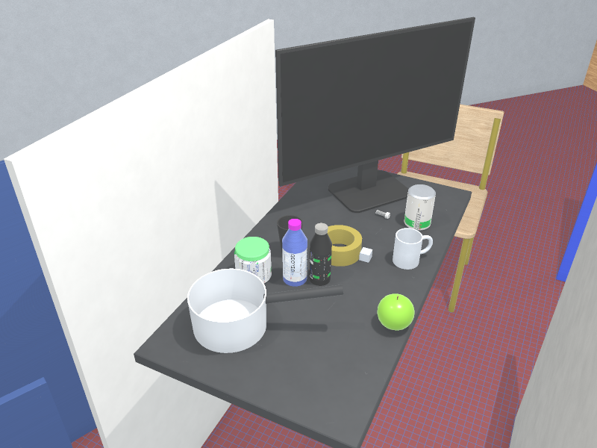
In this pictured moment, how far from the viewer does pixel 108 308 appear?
1.362 metres

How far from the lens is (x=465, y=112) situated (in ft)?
8.175

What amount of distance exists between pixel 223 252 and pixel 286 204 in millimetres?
303

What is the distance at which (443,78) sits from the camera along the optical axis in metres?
1.614

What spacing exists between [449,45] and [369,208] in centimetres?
50.8

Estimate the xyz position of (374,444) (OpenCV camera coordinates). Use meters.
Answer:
(0.283, 0.816, 2.069)

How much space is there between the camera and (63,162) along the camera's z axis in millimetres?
1114

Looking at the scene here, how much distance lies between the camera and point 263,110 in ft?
5.967

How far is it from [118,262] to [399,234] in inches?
27.60

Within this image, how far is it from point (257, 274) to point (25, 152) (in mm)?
571

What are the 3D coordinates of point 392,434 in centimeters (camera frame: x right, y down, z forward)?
(35.5, 79.1, 210.4)

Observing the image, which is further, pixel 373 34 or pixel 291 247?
pixel 373 34

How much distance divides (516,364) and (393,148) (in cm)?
125.9

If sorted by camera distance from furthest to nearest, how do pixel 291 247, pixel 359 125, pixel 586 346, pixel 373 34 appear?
pixel 359 125
pixel 373 34
pixel 291 247
pixel 586 346

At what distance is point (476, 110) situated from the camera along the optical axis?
2.466m

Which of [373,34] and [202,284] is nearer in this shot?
[202,284]

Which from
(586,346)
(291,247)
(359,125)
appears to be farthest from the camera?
(359,125)

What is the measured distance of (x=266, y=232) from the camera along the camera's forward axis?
1.551m

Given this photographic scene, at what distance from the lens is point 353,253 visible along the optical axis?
1421 mm

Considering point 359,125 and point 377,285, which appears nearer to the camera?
point 377,285

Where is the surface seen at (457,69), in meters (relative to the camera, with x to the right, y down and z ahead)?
(0.462, -0.447, 1.623)

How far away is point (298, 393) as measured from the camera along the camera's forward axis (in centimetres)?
111.3

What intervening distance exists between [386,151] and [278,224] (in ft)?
1.450
